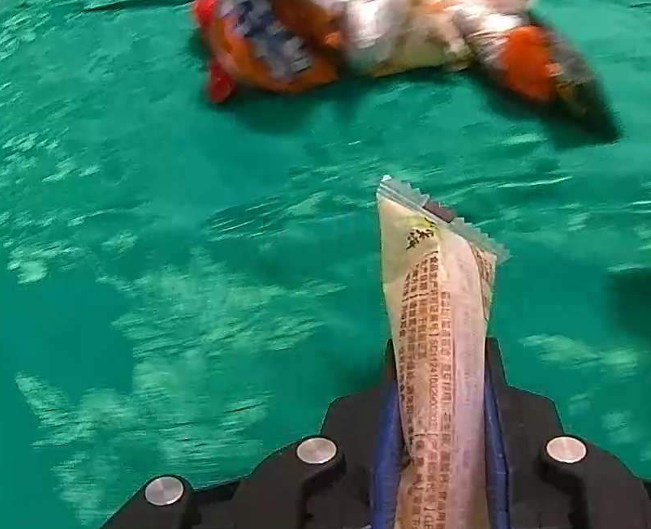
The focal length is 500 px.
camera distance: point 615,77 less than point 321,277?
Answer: no
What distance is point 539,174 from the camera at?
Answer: 8.3 inches
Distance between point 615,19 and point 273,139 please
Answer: 12.0 inches
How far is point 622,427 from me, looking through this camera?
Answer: 5.6 inches
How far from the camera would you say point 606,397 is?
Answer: 5.9 inches
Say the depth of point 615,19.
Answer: 12.5 inches
